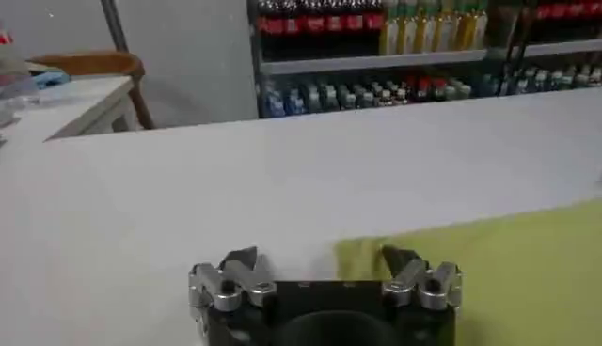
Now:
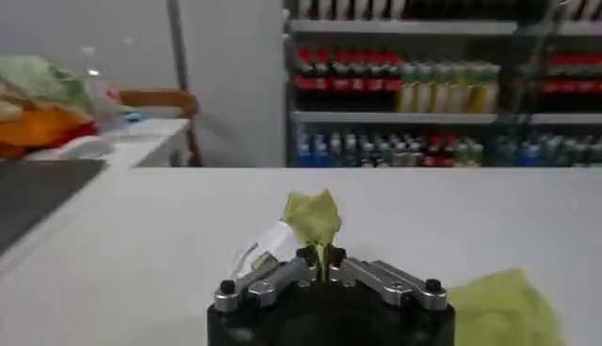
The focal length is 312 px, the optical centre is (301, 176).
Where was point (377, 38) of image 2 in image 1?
out of view
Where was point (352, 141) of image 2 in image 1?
[331, 93]
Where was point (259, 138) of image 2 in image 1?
[221, 103]
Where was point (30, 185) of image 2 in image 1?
out of view
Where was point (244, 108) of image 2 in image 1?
[199, 69]
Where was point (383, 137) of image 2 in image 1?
[365, 86]
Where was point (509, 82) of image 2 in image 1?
[499, 11]
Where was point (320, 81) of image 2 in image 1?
[290, 22]
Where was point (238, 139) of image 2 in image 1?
[197, 107]
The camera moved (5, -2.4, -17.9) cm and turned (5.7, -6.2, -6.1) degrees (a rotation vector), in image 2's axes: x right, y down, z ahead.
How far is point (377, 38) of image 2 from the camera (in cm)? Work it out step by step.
Same point in image 1: out of view, so can't triangulate
Depth by eye ~ 150.1 cm
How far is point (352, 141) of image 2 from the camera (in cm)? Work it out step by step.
Same point in image 1: (331, 93)
Lens distortion: small
With the camera's turn undone = (331, 93) rotated by (-5.7, 6.2, 6.1) degrees = (372, 130)
Disparity in x = 372 - 352 = 20 px
Pixels from centre = 372 - 301 = 71 px
Depth = (focal length * move right - pixels from centre * move ahead) / disparity = (312 * 5 - 71 * (-17.9)) / 20 = (1560 - (-1270.9)) / 20 = 2830.9 / 20 = 141.5 cm
